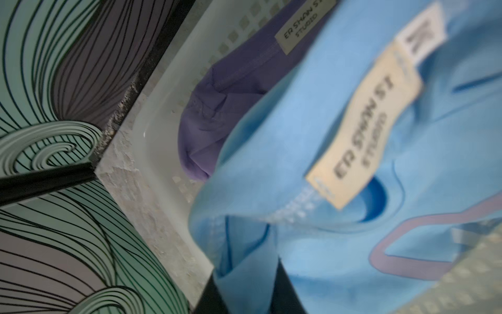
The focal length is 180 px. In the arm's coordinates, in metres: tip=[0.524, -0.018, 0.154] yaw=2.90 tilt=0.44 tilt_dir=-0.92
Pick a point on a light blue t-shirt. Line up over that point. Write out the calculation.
Light blue t-shirt: pixel (366, 255)
Going straight down, the gripper lands at: (285, 180)
Error right in the picture: about 0.069 m
Error up in the picture: about -0.016 m
Picture right, in the arm's axes = (cos(yaw), sin(yaw)) = (cos(2.90), sin(2.90)) = (-0.971, 0.239)
Picture up, in the arm's axes = (-sin(yaw), cos(yaw)) = (-0.239, -0.971)
Move = error right * picture right + error up * picture up = 0.069 * (-0.971, 0.239) + (-0.016) * (-0.239, -0.971) = (-0.063, 0.032) m
New position = tip + move = (0.524, -0.018) + (-0.063, 0.032) = (0.461, 0.014) m
Length of the move = sqrt((-0.063)^2 + 0.032^2) = 0.071 m
Lined up to begin with (within 0.02 m)? 0.071 >= 0.02, so no
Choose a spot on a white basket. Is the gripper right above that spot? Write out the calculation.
White basket: pixel (232, 20)
Going straight down, the gripper lands at: (285, 180)
Error right in the picture: about -0.026 m
Error up in the picture: about 0.130 m
Picture right, in the arm's axes = (cos(yaw), sin(yaw)) = (cos(2.90), sin(2.90)) = (-0.971, 0.239)
Picture up, in the arm's axes = (-sin(yaw), cos(yaw)) = (-0.239, -0.971)
Move = error right * picture right + error up * picture up = -0.026 * (-0.971, 0.239) + 0.130 * (-0.239, -0.971) = (-0.006, -0.132) m
New position = tip + move = (0.524, -0.018) + (-0.006, -0.132) = (0.518, -0.150) m
Length of the move = sqrt((-0.006)^2 + (-0.132)^2) = 0.132 m
Lined up (within 0.02 m)? 0.132 >= 0.02, so no
